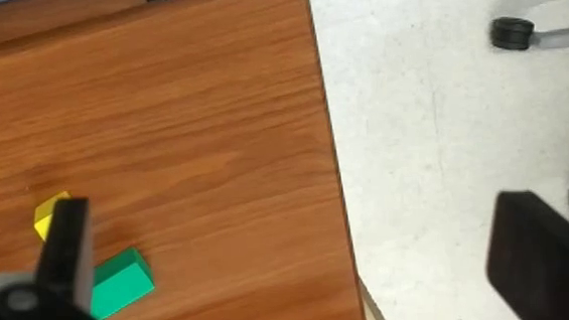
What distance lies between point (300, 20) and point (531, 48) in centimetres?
97.1

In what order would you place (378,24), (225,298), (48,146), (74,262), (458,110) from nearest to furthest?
(74,262), (48,146), (225,298), (378,24), (458,110)

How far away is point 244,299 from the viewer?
2.053 feet

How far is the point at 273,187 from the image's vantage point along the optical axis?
59.6cm

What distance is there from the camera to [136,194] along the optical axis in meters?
0.57

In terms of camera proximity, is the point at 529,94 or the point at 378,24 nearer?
the point at 378,24

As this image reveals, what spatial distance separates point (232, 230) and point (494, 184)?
1.06 metres

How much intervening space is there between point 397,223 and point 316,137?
977mm

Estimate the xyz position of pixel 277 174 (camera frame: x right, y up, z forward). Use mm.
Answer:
(-7, -12, 593)

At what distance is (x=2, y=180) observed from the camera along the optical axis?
53.2cm

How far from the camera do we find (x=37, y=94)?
51.6 centimetres

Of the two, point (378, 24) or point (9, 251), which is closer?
point (9, 251)

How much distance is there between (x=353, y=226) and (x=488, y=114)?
0.34 m

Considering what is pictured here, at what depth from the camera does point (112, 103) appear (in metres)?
0.54

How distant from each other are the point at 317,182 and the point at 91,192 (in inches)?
7.12

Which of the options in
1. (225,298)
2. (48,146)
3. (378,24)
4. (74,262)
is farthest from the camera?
(378,24)

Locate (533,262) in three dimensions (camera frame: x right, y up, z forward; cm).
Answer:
(4.7, -2.0, 15.2)

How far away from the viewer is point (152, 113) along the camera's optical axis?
54.6cm

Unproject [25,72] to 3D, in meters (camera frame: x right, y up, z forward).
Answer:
(-0.185, 0.062, 0.508)

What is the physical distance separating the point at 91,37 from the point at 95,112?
0.06 m

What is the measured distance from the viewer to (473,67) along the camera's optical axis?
145.3 centimetres

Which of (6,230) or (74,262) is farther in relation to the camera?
(6,230)

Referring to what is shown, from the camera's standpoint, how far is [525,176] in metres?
1.57
